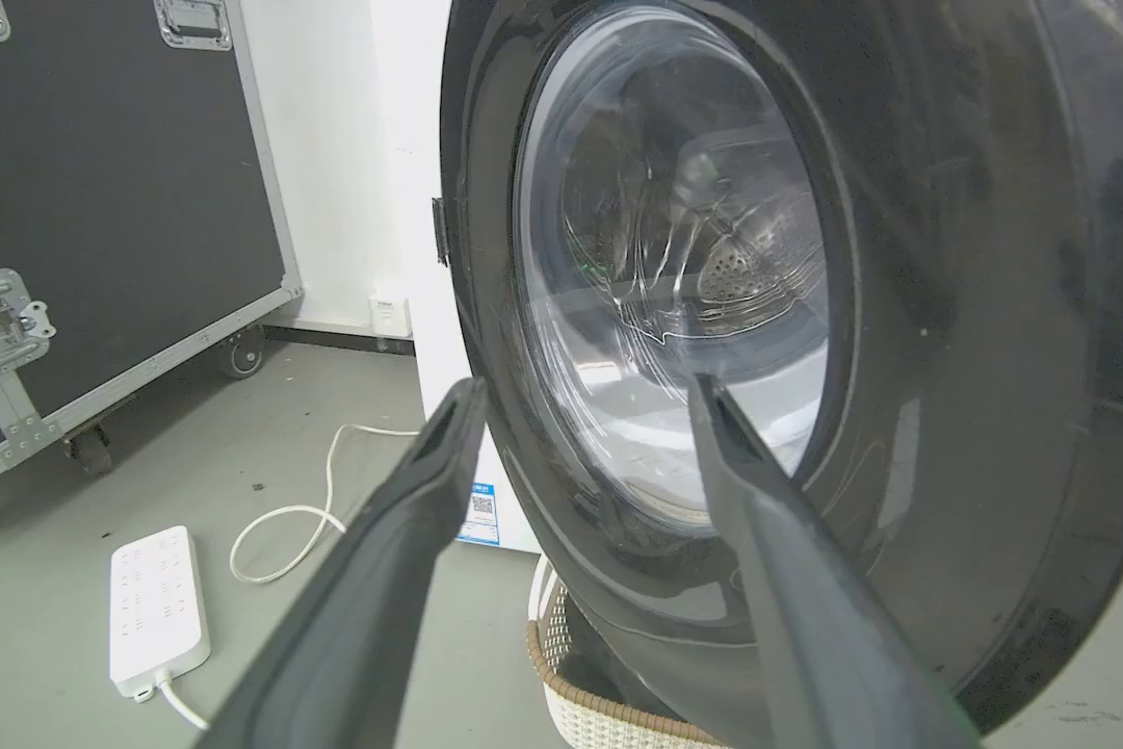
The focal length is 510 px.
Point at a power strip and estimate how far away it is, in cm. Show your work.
Location: (158, 617)
Endpoints: (110, 621), (203, 605)
Apparent size = sqrt((203 - 110)**2 + (621 - 605)**2) = 94 px
True size ~ 11.0 cm
Depth = focal length * true size / apparent size = 510 * 11.0 / 94 = 59.7 cm
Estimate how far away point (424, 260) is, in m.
0.512
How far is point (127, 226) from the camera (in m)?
0.809
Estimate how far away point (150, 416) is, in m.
1.032
